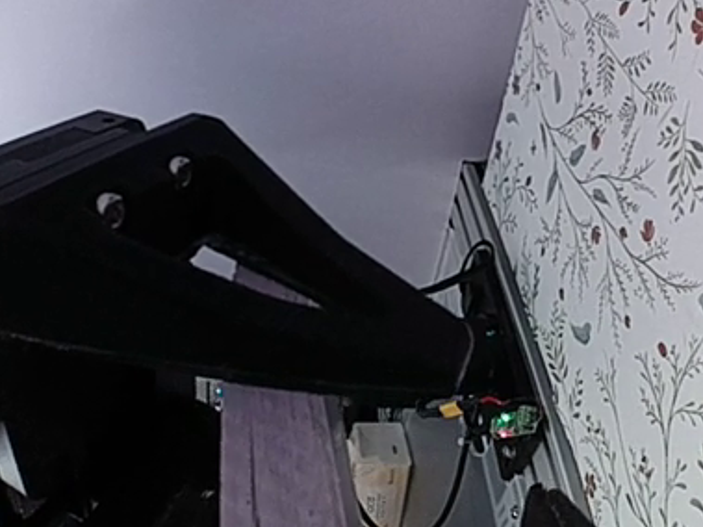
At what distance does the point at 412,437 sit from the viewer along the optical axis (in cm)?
79.8

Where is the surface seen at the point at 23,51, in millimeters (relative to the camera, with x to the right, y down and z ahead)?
(-322, -199, 534)

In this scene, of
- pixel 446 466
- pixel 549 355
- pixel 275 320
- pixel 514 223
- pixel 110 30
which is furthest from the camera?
pixel 446 466

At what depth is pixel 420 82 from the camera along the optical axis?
1.900ft

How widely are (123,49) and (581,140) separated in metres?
0.42

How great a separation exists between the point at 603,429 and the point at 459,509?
0.938ft

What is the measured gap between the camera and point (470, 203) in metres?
0.61

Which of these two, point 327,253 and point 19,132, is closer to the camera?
point 327,253

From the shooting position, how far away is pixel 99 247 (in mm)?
91

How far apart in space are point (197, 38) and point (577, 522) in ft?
1.79

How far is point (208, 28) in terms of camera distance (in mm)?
536

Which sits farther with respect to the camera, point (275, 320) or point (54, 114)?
point (54, 114)

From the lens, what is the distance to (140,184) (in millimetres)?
107

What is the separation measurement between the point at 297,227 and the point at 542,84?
37.1 cm

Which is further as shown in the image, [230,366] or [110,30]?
[110,30]

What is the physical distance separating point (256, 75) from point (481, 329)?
0.31m

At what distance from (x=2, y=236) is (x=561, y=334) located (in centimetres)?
36.2

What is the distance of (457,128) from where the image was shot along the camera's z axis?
61.5 cm

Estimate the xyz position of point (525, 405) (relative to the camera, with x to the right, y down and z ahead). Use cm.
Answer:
(11.7, 9.7, 41.0)

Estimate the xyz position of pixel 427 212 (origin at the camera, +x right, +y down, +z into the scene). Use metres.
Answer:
(0.083, -0.055, 0.683)

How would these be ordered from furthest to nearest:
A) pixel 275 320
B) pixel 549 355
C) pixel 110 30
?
pixel 110 30 > pixel 549 355 > pixel 275 320

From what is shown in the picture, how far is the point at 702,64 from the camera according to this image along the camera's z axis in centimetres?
24.3

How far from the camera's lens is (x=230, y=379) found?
9.5cm
